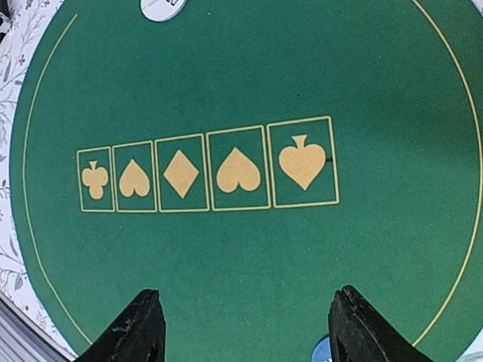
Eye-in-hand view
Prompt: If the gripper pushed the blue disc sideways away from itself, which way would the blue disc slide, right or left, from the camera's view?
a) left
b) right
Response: b

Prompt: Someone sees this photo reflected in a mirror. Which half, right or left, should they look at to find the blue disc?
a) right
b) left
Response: b

